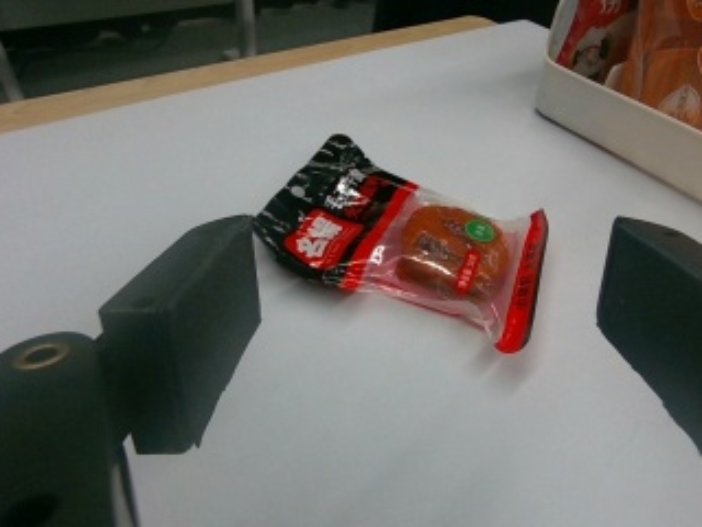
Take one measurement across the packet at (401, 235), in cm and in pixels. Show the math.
Real span ≈ 14.9 cm
Opposite edges: (282, 190), (536, 288)
Apparent span = √((536 − 282)² + (288 − 190)²) = 272 px
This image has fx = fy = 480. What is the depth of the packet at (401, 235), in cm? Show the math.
Distance = focal length × real span ÷ apparent span = 480 × 14.9 ÷ 272 = 26.3 cm
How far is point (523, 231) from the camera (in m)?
0.28
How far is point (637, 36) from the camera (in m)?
0.36
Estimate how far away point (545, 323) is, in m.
0.25
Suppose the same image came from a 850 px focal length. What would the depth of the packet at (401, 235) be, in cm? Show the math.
Distance = focal length × real span ÷ apparent span = 850 × 14.9 ÷ 272 = 46.6 cm
